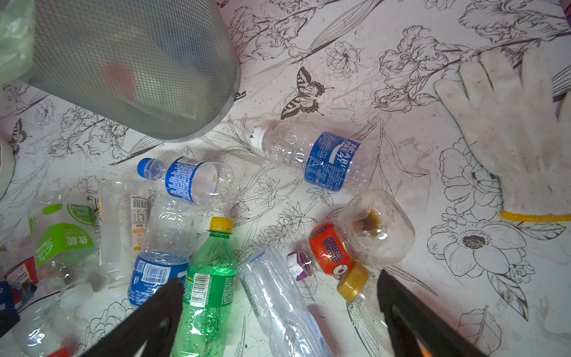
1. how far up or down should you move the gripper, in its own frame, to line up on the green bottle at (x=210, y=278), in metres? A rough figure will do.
Go 0.12 m down.
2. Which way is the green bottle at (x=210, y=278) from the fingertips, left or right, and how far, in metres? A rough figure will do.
I'd say 0.08 m left.
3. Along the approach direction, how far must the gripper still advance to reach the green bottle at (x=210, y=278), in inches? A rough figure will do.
Still 4 in.
